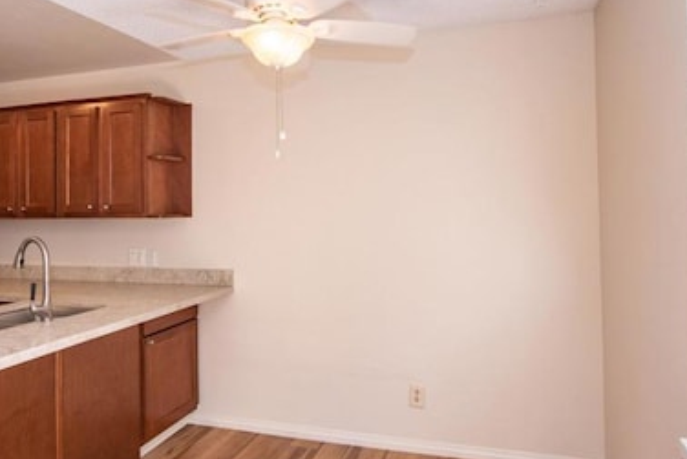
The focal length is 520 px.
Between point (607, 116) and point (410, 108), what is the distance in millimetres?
1007

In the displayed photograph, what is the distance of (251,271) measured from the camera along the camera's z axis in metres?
3.36

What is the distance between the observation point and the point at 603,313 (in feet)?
9.31

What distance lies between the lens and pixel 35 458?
2003mm

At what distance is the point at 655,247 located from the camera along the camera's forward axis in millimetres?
1943

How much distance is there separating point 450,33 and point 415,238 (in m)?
1.19

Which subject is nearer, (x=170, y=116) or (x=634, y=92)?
(x=634, y=92)

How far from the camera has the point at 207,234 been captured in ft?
11.3

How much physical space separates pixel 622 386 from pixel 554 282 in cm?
65

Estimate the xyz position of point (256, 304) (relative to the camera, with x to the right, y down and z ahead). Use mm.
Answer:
(-583, 495, 3344)

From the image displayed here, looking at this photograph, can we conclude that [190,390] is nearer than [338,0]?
No

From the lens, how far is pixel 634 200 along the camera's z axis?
2177 mm

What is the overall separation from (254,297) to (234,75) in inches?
57.8

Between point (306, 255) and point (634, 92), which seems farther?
point (306, 255)

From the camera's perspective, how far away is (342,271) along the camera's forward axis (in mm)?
3210

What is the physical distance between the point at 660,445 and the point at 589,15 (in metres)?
2.13

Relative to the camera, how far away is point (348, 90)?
10.5ft

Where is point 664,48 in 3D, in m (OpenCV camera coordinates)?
(1.02, -0.58, 1.80)

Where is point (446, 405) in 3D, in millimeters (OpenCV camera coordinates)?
(581, 1022, 3069)

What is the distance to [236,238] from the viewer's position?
3.39m

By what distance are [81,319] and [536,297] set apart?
237 cm
